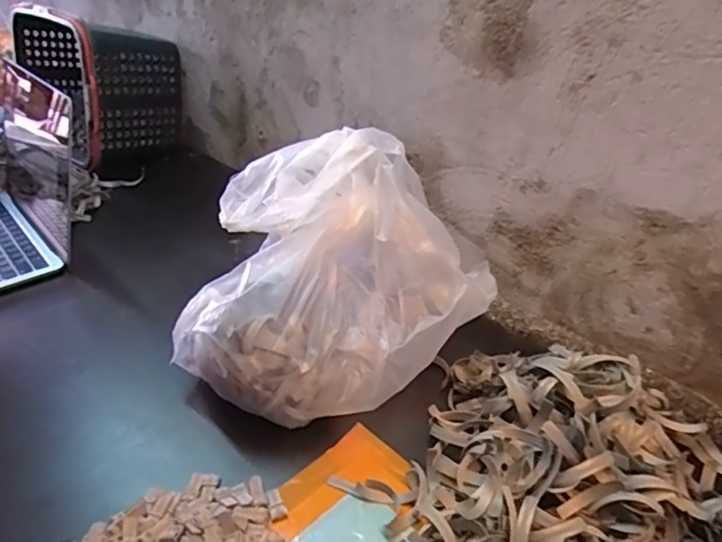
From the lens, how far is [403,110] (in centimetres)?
68.3

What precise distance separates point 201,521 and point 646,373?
0.43m

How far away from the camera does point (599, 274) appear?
1.841ft

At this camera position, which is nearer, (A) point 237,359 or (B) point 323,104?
(A) point 237,359

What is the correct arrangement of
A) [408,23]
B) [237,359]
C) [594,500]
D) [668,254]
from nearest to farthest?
1. [594,500]
2. [237,359]
3. [668,254]
4. [408,23]

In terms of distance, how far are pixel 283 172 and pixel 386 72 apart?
23.0 centimetres

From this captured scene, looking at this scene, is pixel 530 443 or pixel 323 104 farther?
pixel 323 104

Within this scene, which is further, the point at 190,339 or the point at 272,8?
the point at 272,8

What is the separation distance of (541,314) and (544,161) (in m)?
0.18

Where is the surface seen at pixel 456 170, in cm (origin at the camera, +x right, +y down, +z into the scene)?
(11.2, -11.8, 64.6)

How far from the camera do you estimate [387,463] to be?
0.45 m

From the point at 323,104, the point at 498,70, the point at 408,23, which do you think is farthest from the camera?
the point at 323,104

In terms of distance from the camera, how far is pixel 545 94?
0.53 m

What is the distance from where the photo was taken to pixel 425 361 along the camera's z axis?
0.52 m

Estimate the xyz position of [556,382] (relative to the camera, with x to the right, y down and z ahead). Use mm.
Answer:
(154, 88, 433)

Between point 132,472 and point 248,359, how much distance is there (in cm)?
12.9

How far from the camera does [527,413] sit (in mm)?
441

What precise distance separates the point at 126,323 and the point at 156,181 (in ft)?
1.84

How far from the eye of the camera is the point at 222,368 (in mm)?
469

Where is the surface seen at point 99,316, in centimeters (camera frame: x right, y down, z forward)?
(-30.6, 5.4, 64.5)

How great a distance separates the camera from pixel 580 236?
0.56 meters

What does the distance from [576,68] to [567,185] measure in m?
0.11

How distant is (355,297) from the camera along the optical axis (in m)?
0.52
